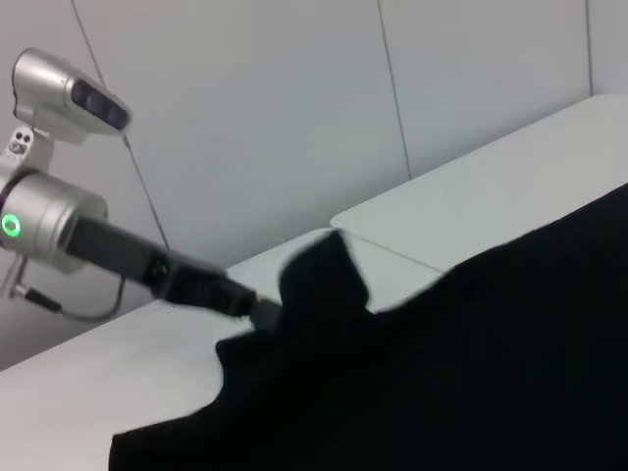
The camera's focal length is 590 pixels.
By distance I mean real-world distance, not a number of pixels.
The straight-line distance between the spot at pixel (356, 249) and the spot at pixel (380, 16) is 0.35 meters.
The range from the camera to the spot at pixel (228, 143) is 0.79 meters.
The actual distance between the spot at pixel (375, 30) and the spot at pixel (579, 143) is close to 0.33 meters.
